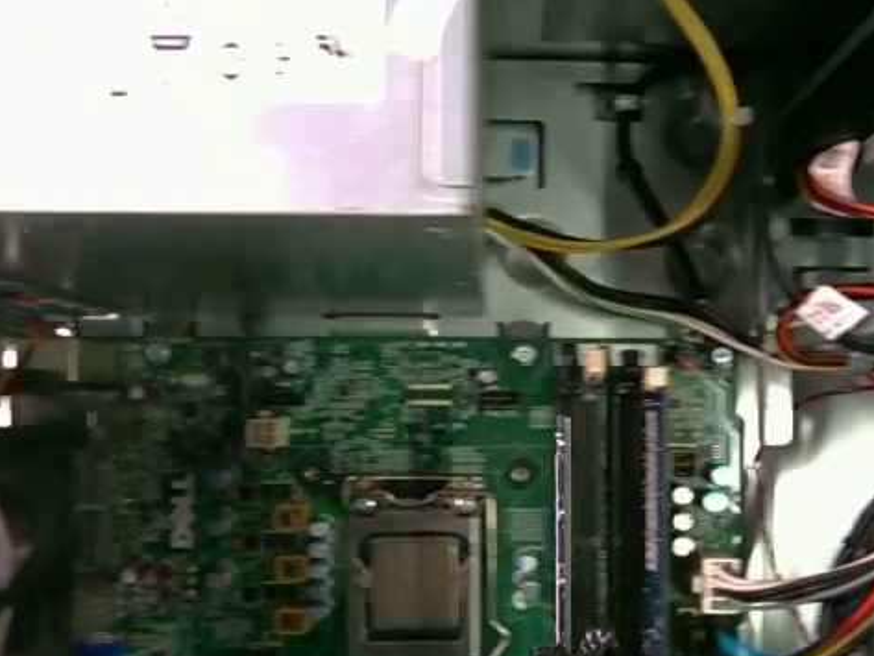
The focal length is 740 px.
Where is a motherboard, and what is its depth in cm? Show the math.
Pixel: (344, 527)
Edge pixels: (112, 581), (739, 551)
Size in pixels = sqrt((739 - 112)^2 + (581 - 551)^2) = 628 px
Real size ≈ 22.5 cm
Depth = focal length * real size / size in pixels = 740 * 22.5 / 628 = 26.5 cm
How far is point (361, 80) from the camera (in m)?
0.125
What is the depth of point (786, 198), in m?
0.270
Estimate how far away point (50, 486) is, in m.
0.204
